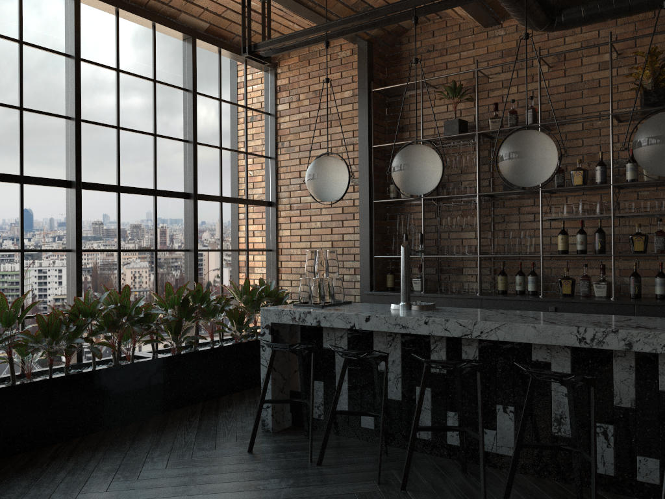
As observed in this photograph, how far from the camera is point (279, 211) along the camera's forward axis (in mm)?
6653

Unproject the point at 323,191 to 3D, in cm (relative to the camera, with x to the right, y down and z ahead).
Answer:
(-6, -42, 416)

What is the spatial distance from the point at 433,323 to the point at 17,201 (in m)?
3.20

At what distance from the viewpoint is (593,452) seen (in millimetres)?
2665

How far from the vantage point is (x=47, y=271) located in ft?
14.8

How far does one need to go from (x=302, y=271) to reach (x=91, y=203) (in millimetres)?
2418

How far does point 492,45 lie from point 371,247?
2.32m

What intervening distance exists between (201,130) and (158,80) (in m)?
0.65

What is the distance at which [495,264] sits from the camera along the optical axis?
220 inches

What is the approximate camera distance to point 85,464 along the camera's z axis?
11.7 ft

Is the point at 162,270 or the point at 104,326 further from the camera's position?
the point at 162,270

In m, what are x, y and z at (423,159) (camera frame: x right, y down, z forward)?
(0.58, -0.58, 3.70)

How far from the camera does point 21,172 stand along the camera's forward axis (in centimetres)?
435

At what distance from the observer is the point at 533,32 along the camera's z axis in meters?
5.38

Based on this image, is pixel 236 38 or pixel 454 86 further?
pixel 236 38

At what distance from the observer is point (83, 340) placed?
13.0ft

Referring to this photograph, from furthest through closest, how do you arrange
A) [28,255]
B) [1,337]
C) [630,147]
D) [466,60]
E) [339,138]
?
[339,138] → [466,60] → [630,147] → [28,255] → [1,337]

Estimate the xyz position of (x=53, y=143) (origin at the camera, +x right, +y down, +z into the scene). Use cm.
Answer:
(-221, -84, 456)

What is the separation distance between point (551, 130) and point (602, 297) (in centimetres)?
157

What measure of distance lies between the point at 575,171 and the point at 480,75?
1420 millimetres

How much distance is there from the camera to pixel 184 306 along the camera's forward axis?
16.5 ft

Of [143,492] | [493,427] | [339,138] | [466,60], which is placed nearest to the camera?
[143,492]

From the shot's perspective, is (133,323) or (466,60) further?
(466,60)
